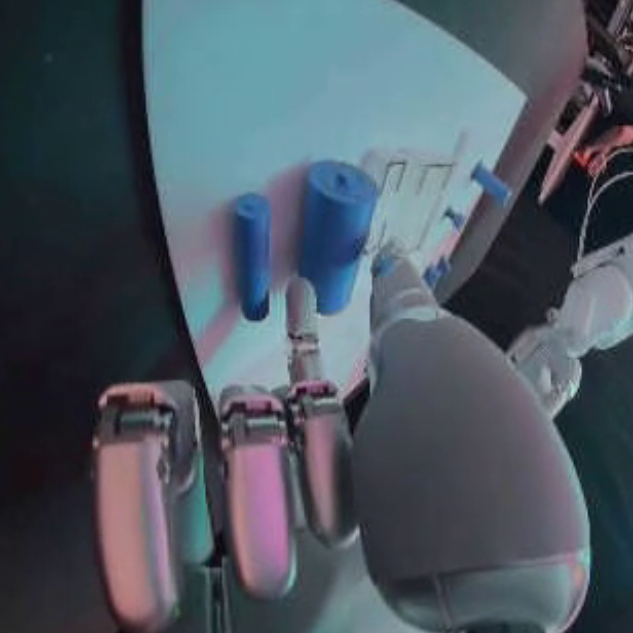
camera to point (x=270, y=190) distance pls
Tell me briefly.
Around 121 millimetres.
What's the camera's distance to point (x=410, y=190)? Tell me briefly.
Looks like 170 millimetres.
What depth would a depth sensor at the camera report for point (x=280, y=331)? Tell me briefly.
Looks like 191 millimetres.
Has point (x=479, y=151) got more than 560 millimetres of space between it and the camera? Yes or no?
No.
